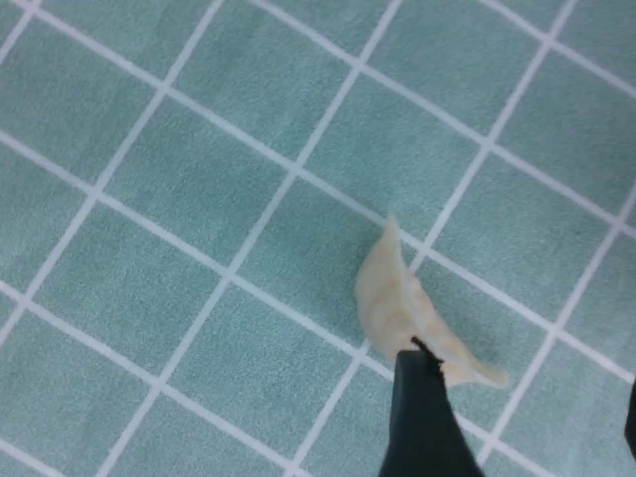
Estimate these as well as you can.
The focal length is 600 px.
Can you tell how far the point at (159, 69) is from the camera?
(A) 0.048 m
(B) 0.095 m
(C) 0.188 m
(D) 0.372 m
(C) 0.188 m
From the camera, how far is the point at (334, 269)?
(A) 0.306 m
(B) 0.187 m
(B) 0.187 m
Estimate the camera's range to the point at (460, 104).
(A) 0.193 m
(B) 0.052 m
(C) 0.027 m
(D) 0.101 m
(A) 0.193 m
